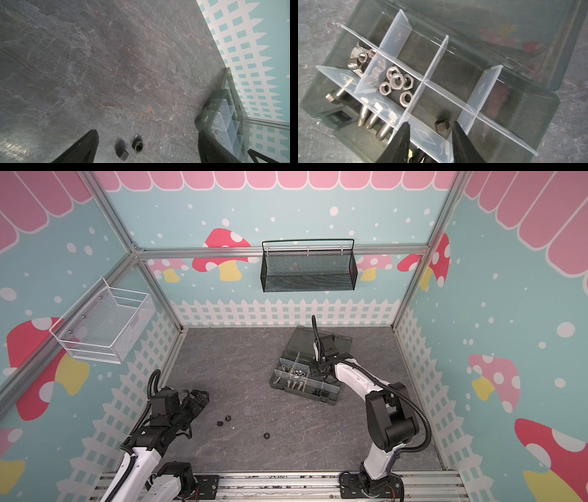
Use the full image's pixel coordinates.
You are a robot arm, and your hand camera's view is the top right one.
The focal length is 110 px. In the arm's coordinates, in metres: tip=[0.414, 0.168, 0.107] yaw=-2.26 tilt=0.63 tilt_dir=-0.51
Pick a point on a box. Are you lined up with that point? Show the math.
Box: at (539, 117)
Where the gripper would land if lowered straight down: (436, 107)
Gap right in the picture ~ 0.128 m
Gap up in the picture ~ -0.002 m
Picture right, in the arm's axes = (cos(yaw), sin(yaw)) = (cos(-2.26), sin(-2.26)) = (-0.636, -0.772)
Picture up, in the arm's axes = (-sin(yaw), cos(yaw)) = (0.772, -0.636)
Move = gap right * picture right + gap up * picture up = 0.128 * (-0.636, -0.772) + (-0.002) * (0.772, -0.636) = (-0.083, -0.098) m
Target = tip + move = (0.414, 0.168) + (-0.083, -0.098) = (0.331, 0.070) m
Distance to move = sqrt((-0.083)**2 + (-0.098)**2) = 0.128 m
Lined up (within 0.02 m)? 0.128 >= 0.02, so no
